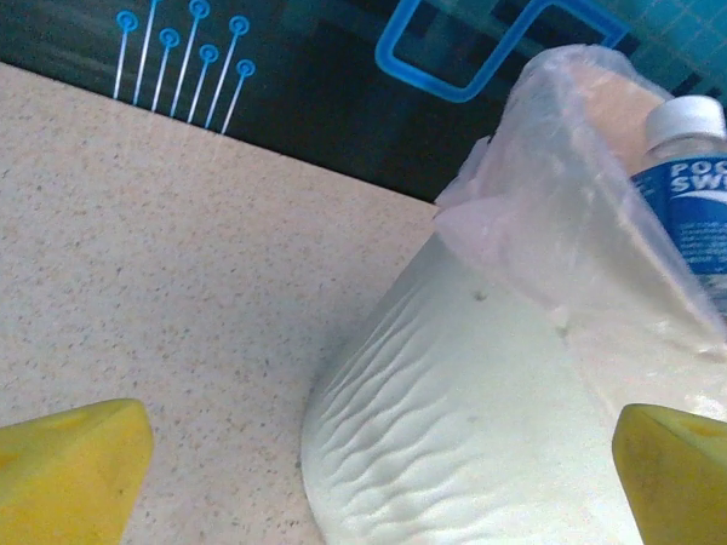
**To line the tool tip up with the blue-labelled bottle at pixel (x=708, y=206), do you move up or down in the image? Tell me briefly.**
Up in the wrist-cam view.

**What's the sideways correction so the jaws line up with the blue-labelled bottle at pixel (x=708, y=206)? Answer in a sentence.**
It comes to 11.6 centimetres right.

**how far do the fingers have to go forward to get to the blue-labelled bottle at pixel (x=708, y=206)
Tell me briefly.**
About 9.1 centimetres, forward only.

